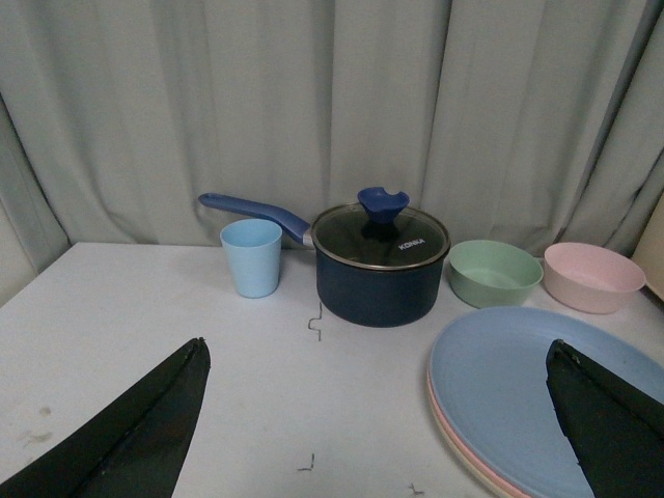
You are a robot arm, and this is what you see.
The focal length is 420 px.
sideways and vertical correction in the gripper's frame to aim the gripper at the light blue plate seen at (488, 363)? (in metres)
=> 0.156 m right, 0.247 m down
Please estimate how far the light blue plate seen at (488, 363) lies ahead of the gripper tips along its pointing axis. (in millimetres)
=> ~242 mm
